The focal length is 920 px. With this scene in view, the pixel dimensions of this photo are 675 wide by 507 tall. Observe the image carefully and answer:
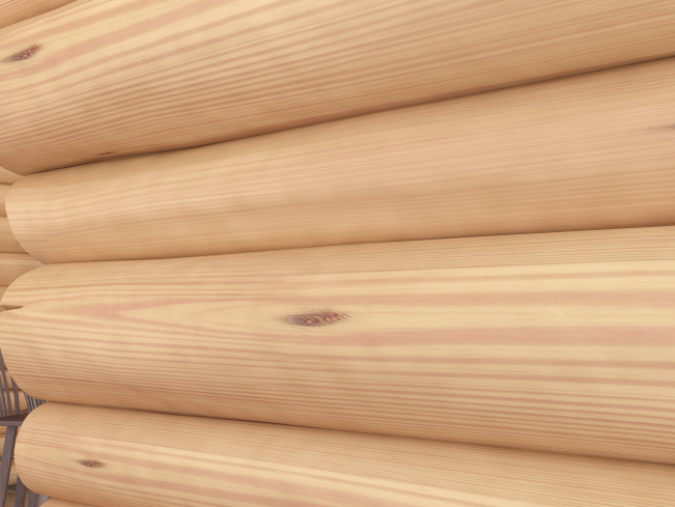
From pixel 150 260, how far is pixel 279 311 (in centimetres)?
64

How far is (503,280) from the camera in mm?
1800

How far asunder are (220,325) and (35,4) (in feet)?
4.93

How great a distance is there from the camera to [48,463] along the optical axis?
2751 millimetres

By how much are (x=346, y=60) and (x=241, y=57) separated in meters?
0.31

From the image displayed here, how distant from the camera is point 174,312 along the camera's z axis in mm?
2382

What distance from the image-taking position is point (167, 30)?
237 cm

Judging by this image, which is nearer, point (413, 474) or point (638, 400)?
point (638, 400)

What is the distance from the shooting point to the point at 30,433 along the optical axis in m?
2.85

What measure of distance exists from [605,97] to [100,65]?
4.66ft

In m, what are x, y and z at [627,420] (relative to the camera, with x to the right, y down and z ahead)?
(0.51, 0.30, 1.63)

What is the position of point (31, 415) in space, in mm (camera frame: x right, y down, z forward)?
(-986, 521, 2913)

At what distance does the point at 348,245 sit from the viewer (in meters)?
2.23

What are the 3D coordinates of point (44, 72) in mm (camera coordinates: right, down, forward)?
(-879, -542, 2756)

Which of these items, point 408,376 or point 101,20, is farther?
point 101,20

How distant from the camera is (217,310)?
7.47 feet

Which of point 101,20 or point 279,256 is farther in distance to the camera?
point 101,20

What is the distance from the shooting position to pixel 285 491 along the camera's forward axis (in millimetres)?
2129

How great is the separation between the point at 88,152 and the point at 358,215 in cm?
111

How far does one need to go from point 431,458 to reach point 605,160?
0.71 m

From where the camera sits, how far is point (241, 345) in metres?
2.20

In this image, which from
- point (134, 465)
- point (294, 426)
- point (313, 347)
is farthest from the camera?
point (134, 465)

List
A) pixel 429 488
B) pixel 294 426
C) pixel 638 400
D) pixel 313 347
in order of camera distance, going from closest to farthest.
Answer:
1. pixel 638 400
2. pixel 429 488
3. pixel 313 347
4. pixel 294 426
